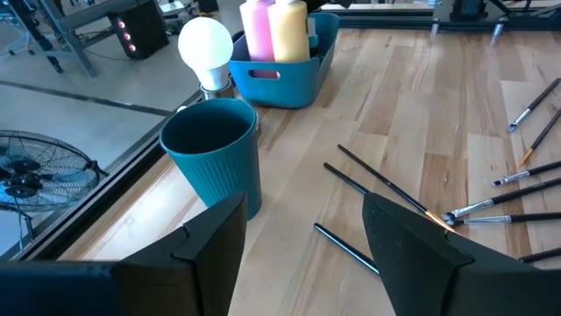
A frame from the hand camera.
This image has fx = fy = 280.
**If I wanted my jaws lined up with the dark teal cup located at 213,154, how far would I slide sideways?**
Roughly 61 millimeters left.

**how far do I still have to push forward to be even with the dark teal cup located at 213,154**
Roughly 102 millimeters.

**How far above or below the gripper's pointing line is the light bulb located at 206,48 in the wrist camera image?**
Estimate: 64 millimeters up.

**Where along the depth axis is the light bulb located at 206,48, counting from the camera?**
Roughly 297 millimeters.

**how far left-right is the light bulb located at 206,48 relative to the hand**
From here, 91 millimeters left.

